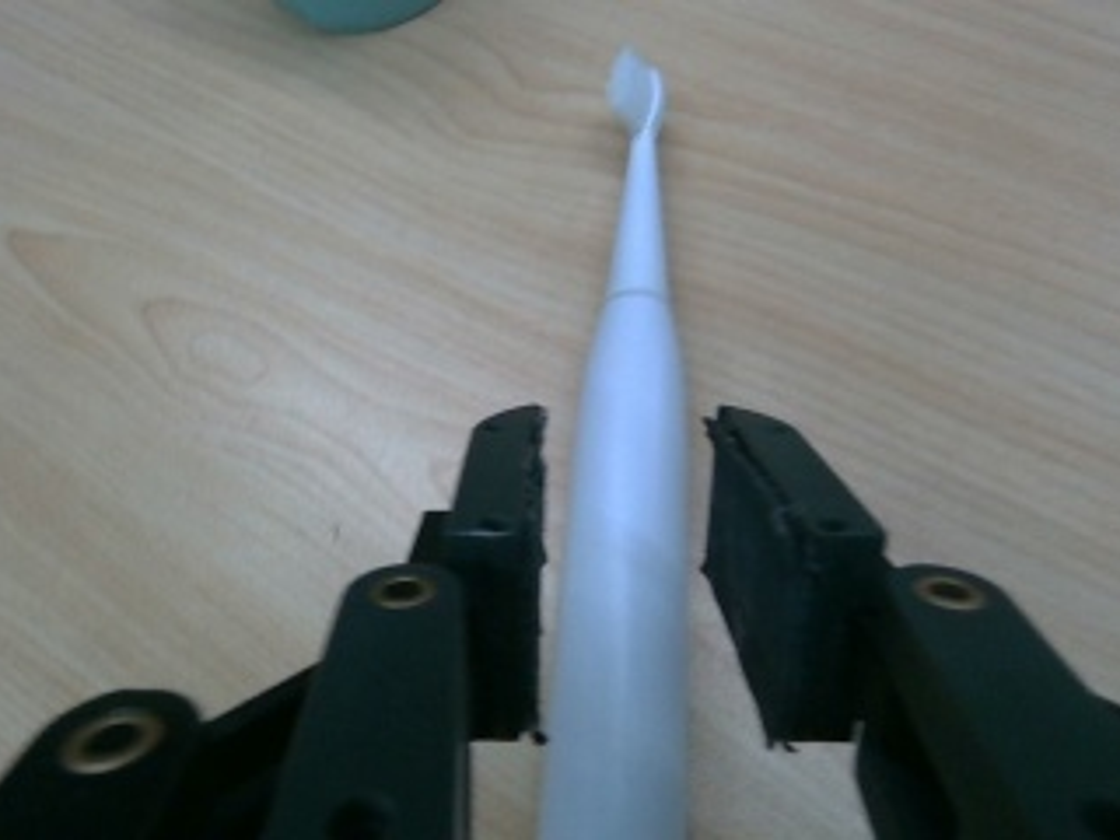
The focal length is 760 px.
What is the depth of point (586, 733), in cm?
12.8
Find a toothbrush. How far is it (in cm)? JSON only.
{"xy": [617, 708], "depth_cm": 12.9}
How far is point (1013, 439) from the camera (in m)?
0.168
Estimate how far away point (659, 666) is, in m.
0.135
